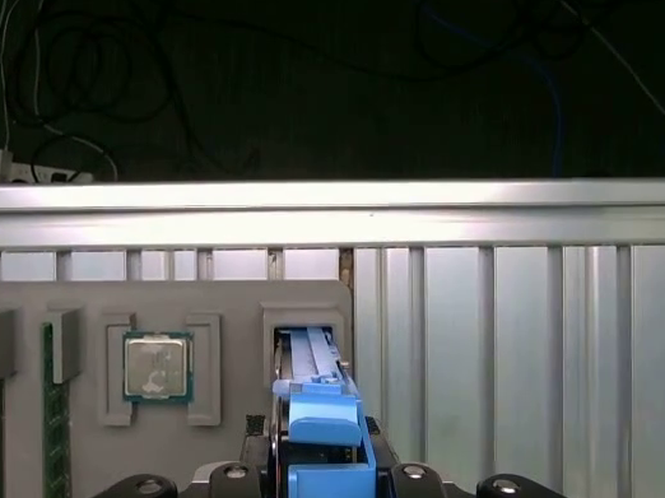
**With only the camera's flash as light, would the disk receive more flash light than the processor chip at (x=157, y=368)?
A: no
B: yes**
B

**With the origin at the processor chip at (x=157, y=368) and x increasing to the left in the image, is the disk's x coordinate positive or negative?
A: negative
B: positive**
A

**If pixel size alone were used to judge real size, would that method overestimate or underestimate the disk relative to the processor chip at (x=157, y=368)?
A: overestimate
B: underestimate**
A

**So that the arms' paths don't cross, which object should the left-hand arm in the image handle, the disk or the processor chip at (x=157, y=368)?
A: the disk
B: the processor chip**
B

